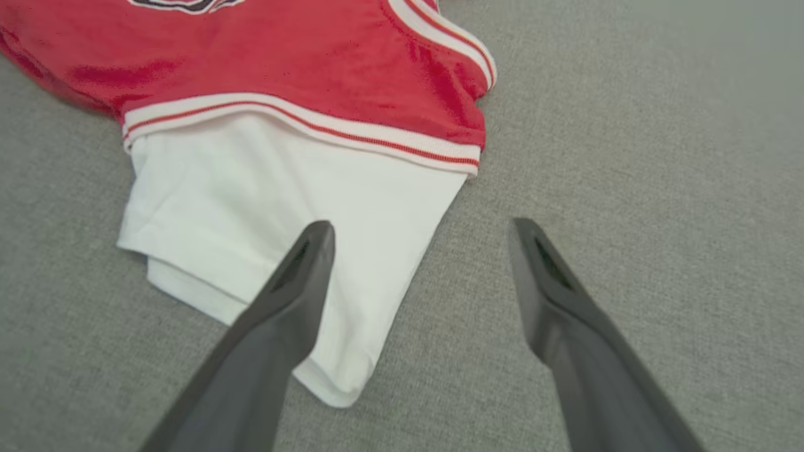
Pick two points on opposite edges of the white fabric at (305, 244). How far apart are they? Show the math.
True size ~ 12.4 cm
Endpoints: (133, 161), (404, 292)
Size in the image = sqrt((404 - 133)**2 + (292 - 161)**2) = 301 px
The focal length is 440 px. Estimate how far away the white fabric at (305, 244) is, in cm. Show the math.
Distance from the camera = focal length * true size / size in the image = 440 * 12.4 / 301 = 18.1 cm
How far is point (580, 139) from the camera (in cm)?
25.1
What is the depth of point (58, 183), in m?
0.187
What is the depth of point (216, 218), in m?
0.178
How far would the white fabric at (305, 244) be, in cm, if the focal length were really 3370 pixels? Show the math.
Distance from the camera = focal length * true size / size in the image = 3370 * 12.4 / 301 = 138.8 cm
